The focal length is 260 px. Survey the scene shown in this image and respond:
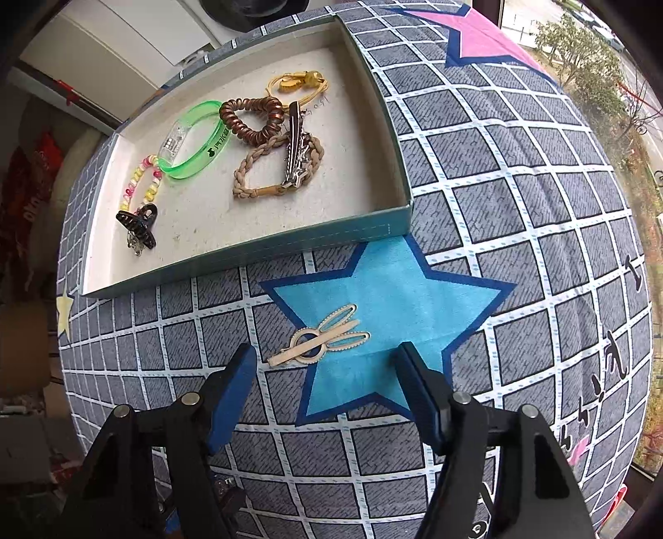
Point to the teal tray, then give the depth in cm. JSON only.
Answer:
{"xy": [289, 243], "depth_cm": 11.9}

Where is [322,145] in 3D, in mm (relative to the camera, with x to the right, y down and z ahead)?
(-1, -86, 144)

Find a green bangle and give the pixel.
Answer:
(197, 138)

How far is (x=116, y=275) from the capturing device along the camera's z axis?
0.19 m

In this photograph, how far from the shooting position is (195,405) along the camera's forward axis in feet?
0.23

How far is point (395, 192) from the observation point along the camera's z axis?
129mm

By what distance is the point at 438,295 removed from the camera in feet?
0.40

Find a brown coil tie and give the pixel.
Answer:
(250,118)

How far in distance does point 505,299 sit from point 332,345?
0.10 meters

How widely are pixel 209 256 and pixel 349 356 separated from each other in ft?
0.29

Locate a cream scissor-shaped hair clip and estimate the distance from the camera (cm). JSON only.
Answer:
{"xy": [321, 338], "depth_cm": 13.1}

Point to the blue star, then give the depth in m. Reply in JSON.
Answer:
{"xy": [389, 299], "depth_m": 0.127}

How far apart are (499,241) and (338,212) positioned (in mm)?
92

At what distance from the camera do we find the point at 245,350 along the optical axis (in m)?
0.11

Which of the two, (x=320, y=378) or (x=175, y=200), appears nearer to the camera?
(x=320, y=378)

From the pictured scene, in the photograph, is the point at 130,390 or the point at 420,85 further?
the point at 130,390

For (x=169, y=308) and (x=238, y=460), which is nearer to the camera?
(x=238, y=460)

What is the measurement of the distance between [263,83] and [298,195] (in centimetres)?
13.6

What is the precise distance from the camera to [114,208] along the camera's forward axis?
0.21m

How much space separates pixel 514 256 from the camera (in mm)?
110

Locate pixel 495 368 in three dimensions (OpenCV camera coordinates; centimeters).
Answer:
(9.0, 4.5, 10.7)

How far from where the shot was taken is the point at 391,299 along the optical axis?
12.7 centimetres
